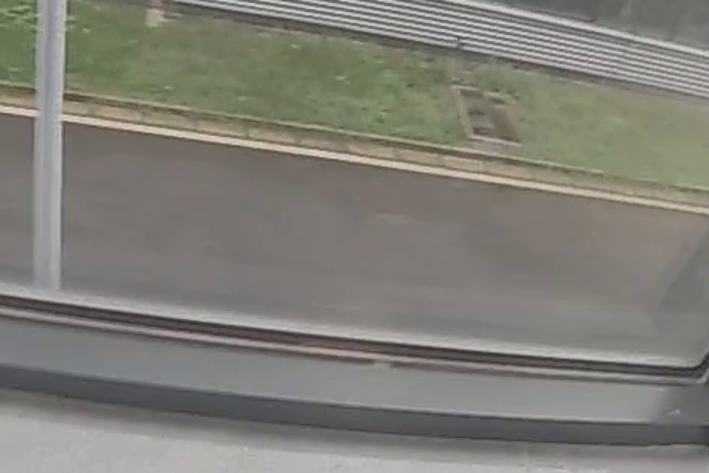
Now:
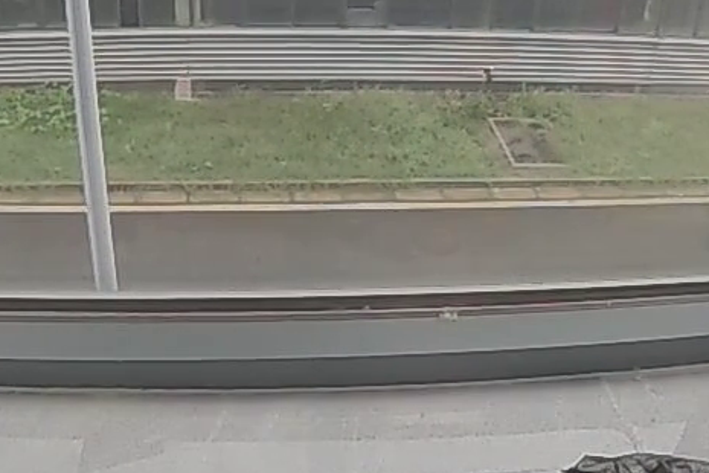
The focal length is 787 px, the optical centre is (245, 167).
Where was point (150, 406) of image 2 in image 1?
[65, 418]
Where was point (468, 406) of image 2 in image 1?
[384, 461]
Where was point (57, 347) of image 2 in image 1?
out of view
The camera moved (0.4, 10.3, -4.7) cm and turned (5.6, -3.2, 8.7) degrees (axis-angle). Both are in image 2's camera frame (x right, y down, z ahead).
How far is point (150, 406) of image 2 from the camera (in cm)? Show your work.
Match in image 1: (65, 418)
Lens distortion: too large to triangulate
Estimated depth ≈ 79.9 cm
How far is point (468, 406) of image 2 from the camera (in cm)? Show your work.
Match in image 1: (384, 461)
Lens distortion: too large to triangulate
Estimated depth ≈ 80.3 cm
